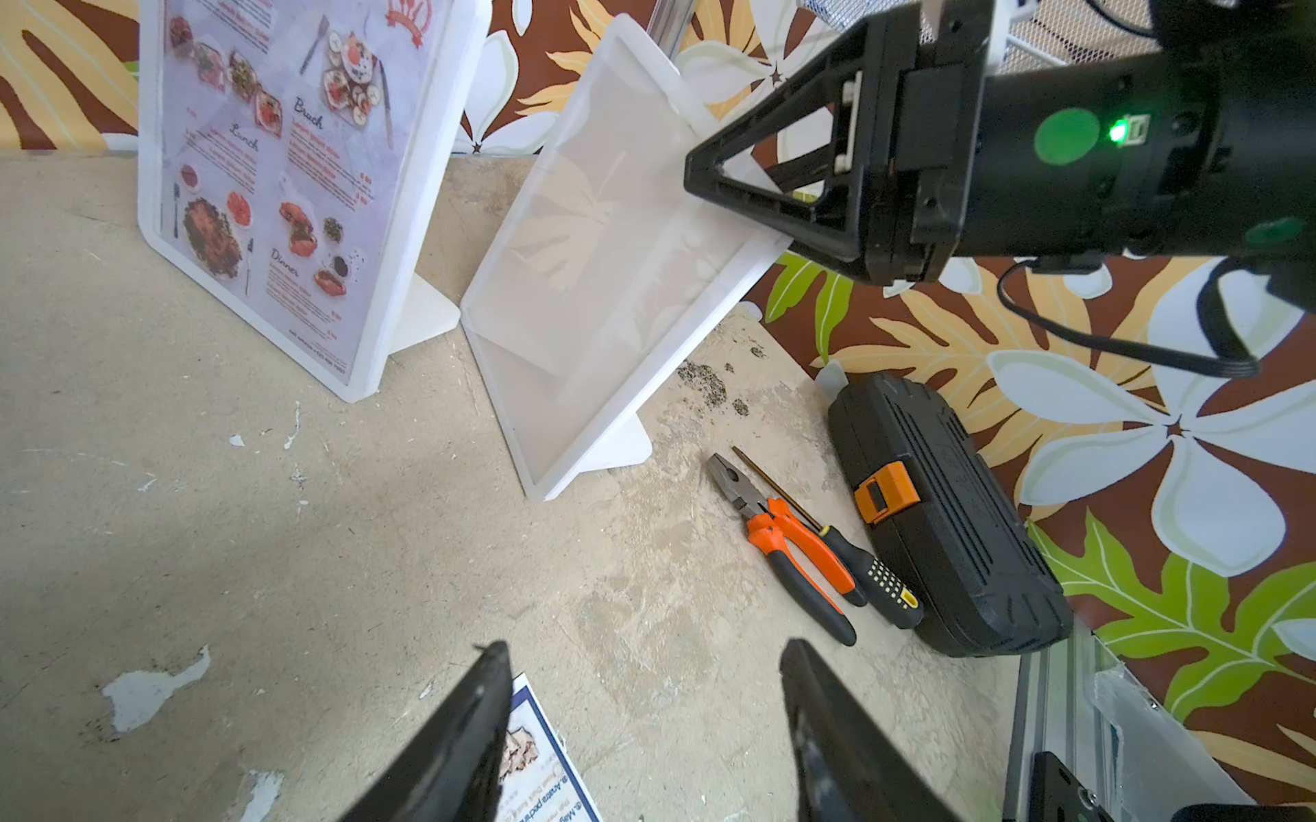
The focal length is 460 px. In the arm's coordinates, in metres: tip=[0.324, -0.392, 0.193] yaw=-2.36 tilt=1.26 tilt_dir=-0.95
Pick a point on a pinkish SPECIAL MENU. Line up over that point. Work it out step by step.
Pinkish SPECIAL MENU: pixel (295, 81)
Spot straight below the gripper: (490, 779)
Offset right in the image ≈ -0.170 m
Offset up in the image ≈ 0.222 m
Image right, in the arm's axes = (cos(yaw), sin(yaw)) = (cos(-2.36), sin(-2.36)) = (-0.710, -0.704)
Image up, in the arm's axes = (-sin(yaw), cos(yaw)) = (0.704, -0.710)
Move = offset right · image right + offset up · image up = -0.170 · (-0.710, -0.704) + 0.222 · (0.704, -0.710) = (0.277, -0.038) m
New position = tip + move = (0.324, -0.392) + (0.277, -0.038) = (0.601, -0.430) m
Length of the move = √(0.277² + (-0.038)²) = 0.280 m
Lined up already (within 0.02 m)? 0.280 ≥ 0.02, so no
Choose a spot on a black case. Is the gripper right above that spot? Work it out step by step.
Black case: pixel (957, 546)
Spot straight below the gripper: (490, 779)
Offset right in the image ≈ 0.318 m
Offset up in the image ≈ 0.145 m
Image right, in the arm's axes = (cos(yaw), sin(yaw)) = (cos(-2.36), sin(-2.36)) = (-0.710, -0.704)
Image up, in the arm's axes = (-sin(yaw), cos(yaw)) = (0.704, -0.710)
Move = offset right · image right + offset up · image up = 0.318 · (-0.710, -0.704) + 0.145 · (0.704, -0.710) = (-0.124, -0.327) m
New position = tip + move = (0.324, -0.392) + (-0.124, -0.327) = (0.200, -0.719) m
Length of the move = √((-0.124)² + (-0.327)²) = 0.350 m
Lined up (within 0.02 m)? 0.350 ≥ 0.02, so no
